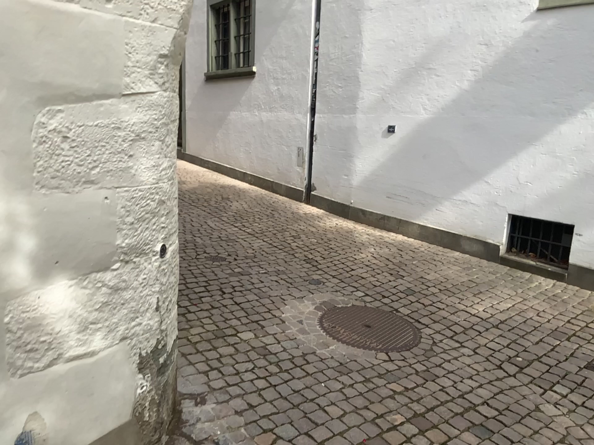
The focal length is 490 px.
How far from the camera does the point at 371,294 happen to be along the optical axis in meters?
4.02

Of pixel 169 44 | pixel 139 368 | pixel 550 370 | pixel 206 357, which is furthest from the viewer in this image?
pixel 550 370

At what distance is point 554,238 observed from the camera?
4.45m

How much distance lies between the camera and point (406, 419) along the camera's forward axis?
2.43 meters

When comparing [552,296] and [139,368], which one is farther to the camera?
[552,296]

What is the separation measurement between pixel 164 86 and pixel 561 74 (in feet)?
12.4

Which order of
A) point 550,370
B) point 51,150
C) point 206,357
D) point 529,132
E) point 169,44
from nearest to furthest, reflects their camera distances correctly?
1. point 51,150
2. point 169,44
3. point 206,357
4. point 550,370
5. point 529,132

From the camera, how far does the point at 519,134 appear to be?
4.59 m

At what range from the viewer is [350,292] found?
13.2ft

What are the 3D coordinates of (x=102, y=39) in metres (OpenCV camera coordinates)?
(-0.62, -0.60, 1.62)

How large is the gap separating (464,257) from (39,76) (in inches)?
168

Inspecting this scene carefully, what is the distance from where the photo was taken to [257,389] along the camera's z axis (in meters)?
2.57

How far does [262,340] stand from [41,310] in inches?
65.4

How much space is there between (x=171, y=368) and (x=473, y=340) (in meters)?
2.14

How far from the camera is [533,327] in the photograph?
355 centimetres

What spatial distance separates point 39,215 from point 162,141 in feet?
1.83

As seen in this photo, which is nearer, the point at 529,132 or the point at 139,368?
the point at 139,368

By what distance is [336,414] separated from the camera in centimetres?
242

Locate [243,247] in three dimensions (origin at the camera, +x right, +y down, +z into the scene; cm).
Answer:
(-48, 25, 483)

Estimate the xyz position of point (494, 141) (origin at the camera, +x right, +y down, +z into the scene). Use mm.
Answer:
(1964, -791, 4785)

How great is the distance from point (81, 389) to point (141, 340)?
0.96 ft

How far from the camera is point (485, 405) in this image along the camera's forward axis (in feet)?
8.60

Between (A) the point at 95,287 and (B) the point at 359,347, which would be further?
(B) the point at 359,347
